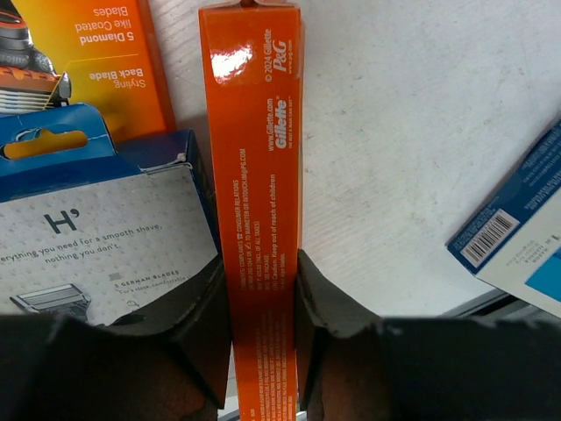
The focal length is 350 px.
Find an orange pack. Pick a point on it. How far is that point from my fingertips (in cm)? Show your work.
Where the fingertips would meet: pixel (267, 254), depth ≈ 14.9 cm
Orange pack: pixel (252, 43), depth ≈ 8.1 cm
Forward = object depth − fingertip depth = 8.1 − 14.9 = -6.8 cm
Right of the fingertips ≈ -0.1 cm
Down from the fingertips ≈ -5.8 cm
Distance = √(forward² + right² + down²) = √((-6.8)² + (-0.1)² + (-5.8)²) = 8.9 cm
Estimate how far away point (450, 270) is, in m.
0.27
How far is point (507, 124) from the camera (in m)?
0.21
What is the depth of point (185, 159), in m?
0.13
